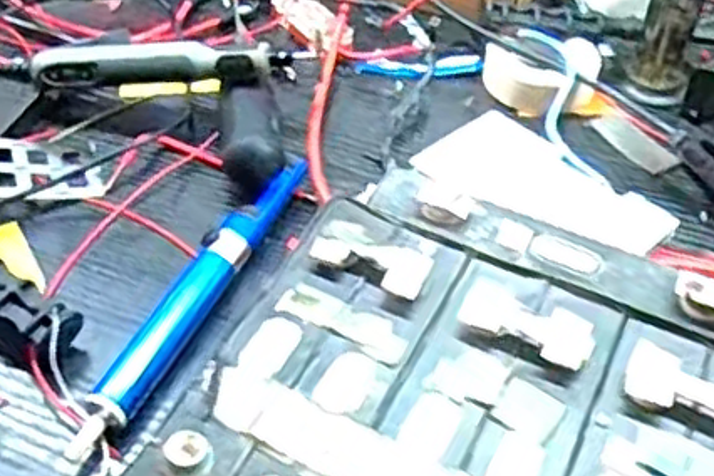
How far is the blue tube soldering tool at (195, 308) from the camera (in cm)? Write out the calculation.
Edge pixels: (301, 158), (69, 461)
Actual size across the line of sight ≈ 17.6 cm
Apparent size = √((301 - 69)² + (461 - 158)²) = 382 px
Focal length ≈ 970 px
Distance from the camera = focal length · actual size / apparent size = 970 · 17.6 / 382 = 44.7 cm
